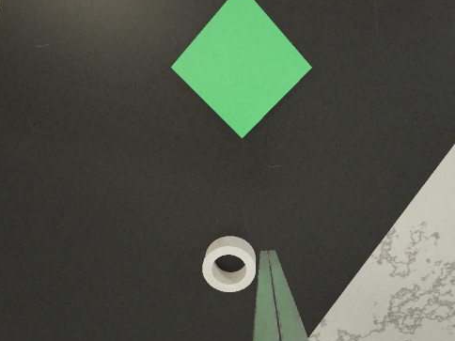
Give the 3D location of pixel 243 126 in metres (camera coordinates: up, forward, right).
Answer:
(0.036, 0.231, 0.015)

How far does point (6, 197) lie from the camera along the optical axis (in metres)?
0.271

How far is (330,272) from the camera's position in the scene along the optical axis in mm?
263

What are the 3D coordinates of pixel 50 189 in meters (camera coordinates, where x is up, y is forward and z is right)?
(-0.018, 0.266, -0.158)

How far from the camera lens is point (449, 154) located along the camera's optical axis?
0.227m

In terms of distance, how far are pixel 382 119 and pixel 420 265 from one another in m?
0.153

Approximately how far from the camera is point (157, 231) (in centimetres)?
26.8

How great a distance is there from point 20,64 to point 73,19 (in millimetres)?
57

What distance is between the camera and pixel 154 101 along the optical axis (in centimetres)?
23.8

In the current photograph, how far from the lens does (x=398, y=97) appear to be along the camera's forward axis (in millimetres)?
218

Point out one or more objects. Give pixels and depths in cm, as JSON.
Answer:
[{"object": "tile", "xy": [241, 63], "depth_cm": 21.9}]

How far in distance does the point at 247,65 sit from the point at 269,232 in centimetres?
14.7

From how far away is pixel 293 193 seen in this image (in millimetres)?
246

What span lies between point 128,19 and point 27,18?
76 millimetres

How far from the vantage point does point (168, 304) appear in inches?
11.35
